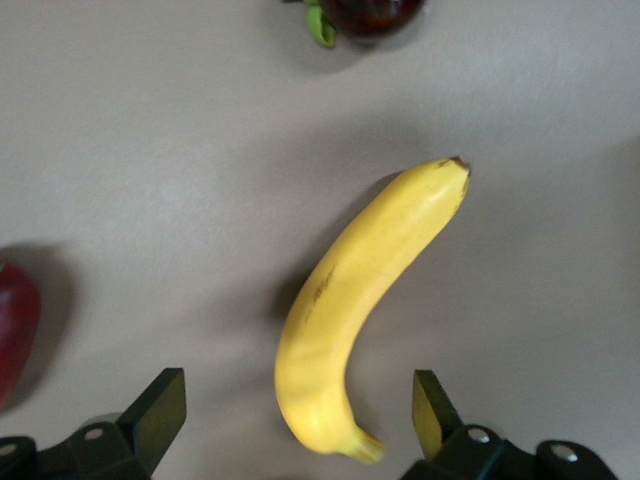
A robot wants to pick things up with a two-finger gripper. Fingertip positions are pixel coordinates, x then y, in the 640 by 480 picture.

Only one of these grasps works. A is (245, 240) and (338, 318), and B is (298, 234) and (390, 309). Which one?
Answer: B

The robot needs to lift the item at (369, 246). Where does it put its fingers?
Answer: [[270, 293], [381, 314]]

